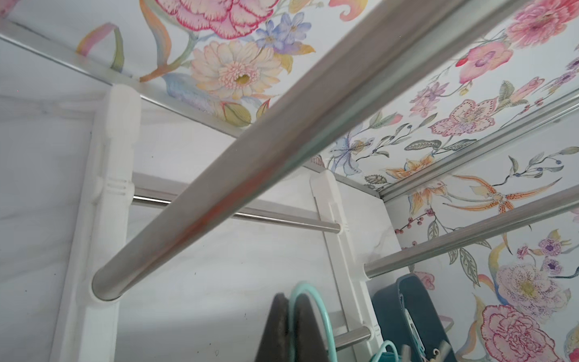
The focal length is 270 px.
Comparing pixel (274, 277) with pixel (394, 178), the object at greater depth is pixel (394, 178).
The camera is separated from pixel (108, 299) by 7.4 inches.
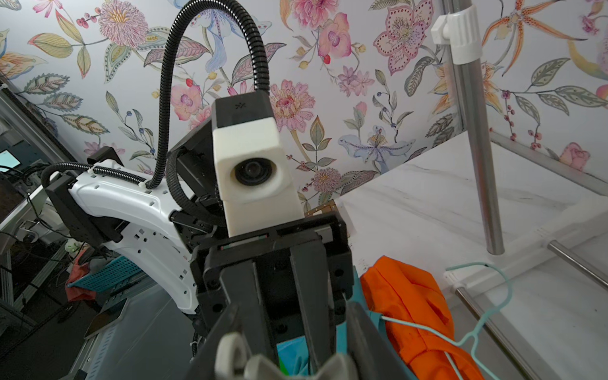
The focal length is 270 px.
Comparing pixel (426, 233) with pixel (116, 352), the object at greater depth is pixel (116, 352).
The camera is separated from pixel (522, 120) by 25.3 inches.
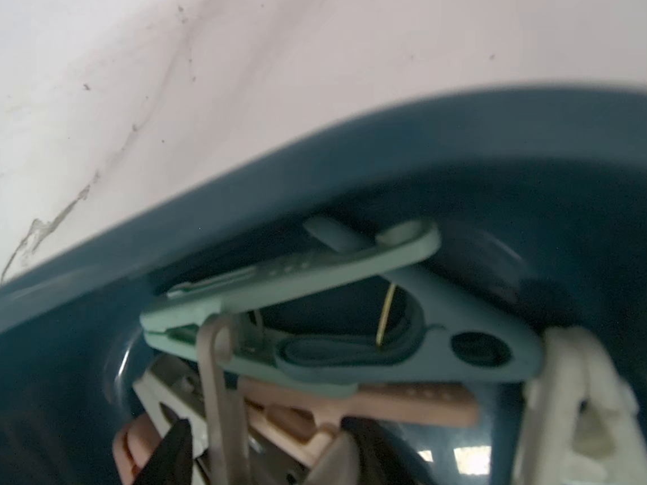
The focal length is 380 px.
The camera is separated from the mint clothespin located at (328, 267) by 3.3 inches.
